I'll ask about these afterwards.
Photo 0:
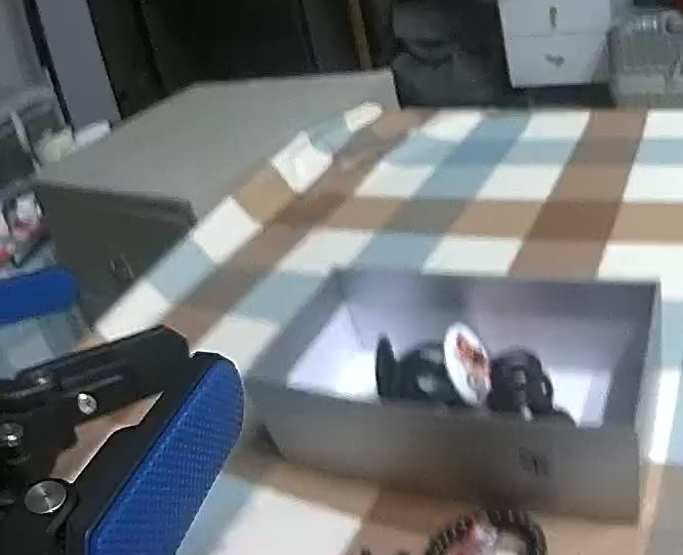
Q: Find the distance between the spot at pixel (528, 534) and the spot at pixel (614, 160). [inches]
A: 15.0 inches
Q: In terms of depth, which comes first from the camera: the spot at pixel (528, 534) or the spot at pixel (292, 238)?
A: the spot at pixel (528, 534)
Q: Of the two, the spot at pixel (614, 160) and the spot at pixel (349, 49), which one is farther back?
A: the spot at pixel (349, 49)
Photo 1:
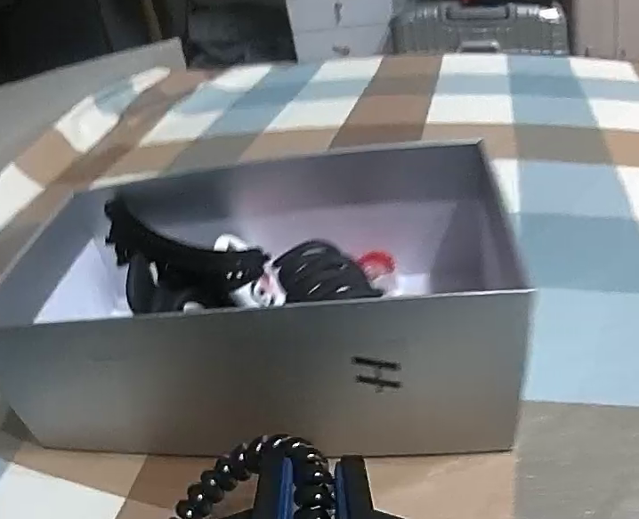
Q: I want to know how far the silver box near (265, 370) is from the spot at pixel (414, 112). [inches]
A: 12.2 inches
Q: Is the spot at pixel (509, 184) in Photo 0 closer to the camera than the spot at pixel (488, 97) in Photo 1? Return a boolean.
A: false
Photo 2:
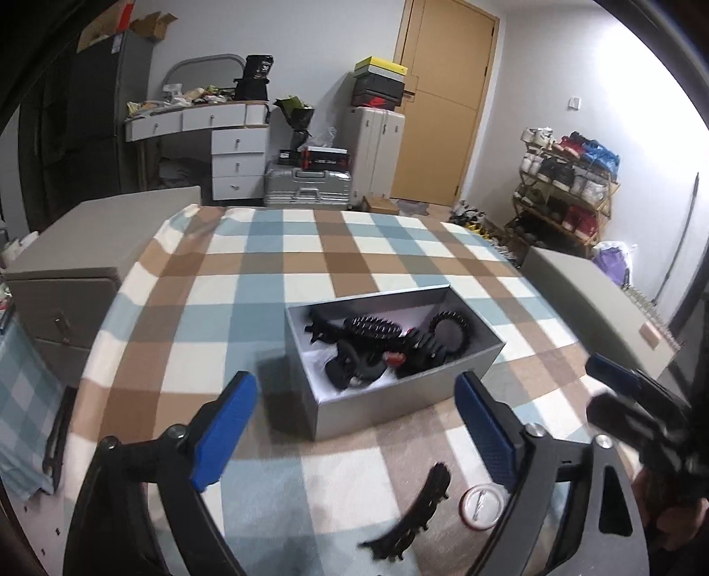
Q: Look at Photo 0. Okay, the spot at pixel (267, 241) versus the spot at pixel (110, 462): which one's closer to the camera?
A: the spot at pixel (110, 462)
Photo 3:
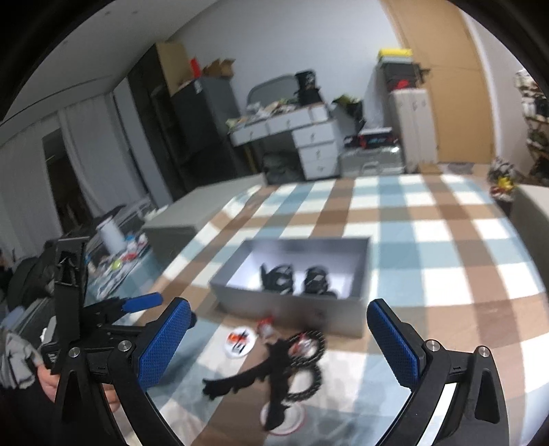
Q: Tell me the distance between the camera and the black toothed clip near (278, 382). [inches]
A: 6.5 inches
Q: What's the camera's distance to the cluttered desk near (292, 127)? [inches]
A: 62.1 inches
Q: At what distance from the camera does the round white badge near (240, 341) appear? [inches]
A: 9.0 inches
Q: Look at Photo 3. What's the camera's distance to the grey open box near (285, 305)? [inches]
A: 8.4 inches
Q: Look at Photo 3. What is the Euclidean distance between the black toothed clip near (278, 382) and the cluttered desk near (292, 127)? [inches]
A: 69.4 inches
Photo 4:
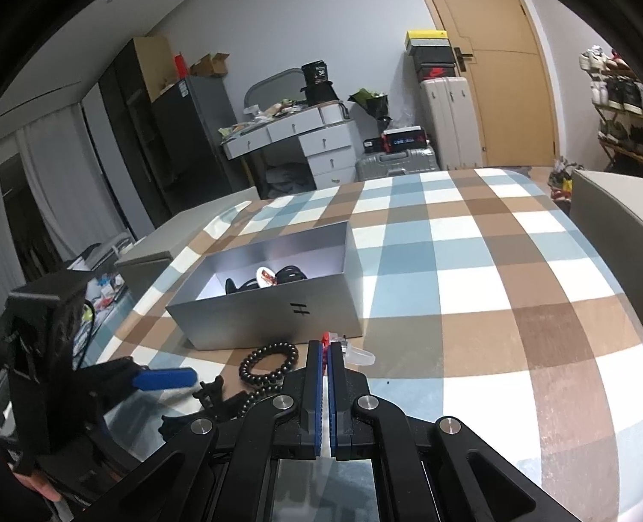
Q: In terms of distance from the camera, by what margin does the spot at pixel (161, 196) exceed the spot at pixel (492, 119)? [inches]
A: 30.5 inches
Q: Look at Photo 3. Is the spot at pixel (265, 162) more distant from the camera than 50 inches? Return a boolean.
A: true
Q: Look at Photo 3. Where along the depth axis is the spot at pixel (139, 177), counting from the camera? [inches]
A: 104.1 inches
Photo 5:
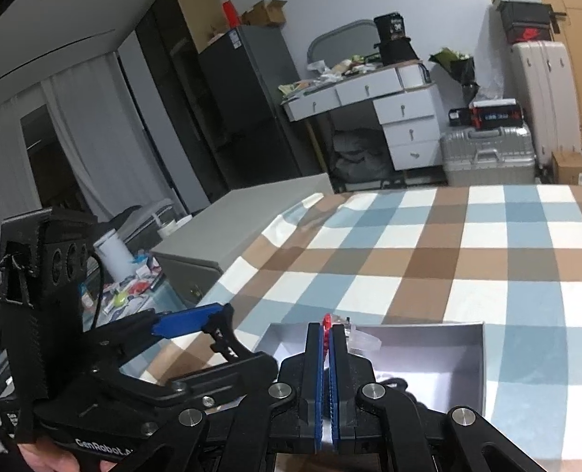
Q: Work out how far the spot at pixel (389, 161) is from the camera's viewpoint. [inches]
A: 70.0 inches
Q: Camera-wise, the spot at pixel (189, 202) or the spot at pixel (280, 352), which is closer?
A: the spot at pixel (280, 352)
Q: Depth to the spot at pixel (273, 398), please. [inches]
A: 2.8 inches
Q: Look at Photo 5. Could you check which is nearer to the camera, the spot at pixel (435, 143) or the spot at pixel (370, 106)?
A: the spot at pixel (435, 143)
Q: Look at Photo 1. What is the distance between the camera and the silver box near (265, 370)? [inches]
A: 5.9 inches
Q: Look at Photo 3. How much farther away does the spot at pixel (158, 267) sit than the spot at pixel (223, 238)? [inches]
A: 14.0 inches
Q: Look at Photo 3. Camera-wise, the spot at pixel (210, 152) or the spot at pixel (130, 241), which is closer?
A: the spot at pixel (130, 241)
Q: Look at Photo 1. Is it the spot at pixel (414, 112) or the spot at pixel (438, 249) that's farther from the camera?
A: the spot at pixel (414, 112)
